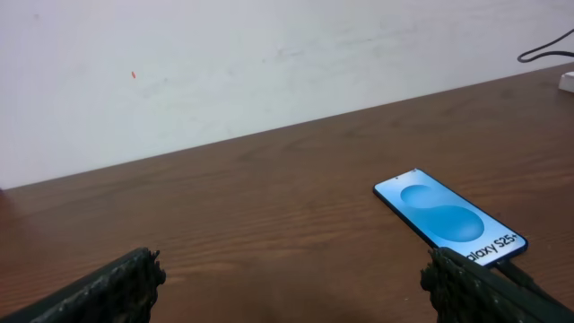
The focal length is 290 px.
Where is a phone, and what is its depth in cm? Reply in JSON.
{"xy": [449, 222], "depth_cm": 30.8}
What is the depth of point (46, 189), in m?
0.57
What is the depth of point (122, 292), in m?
0.08
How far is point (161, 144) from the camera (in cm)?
60.9
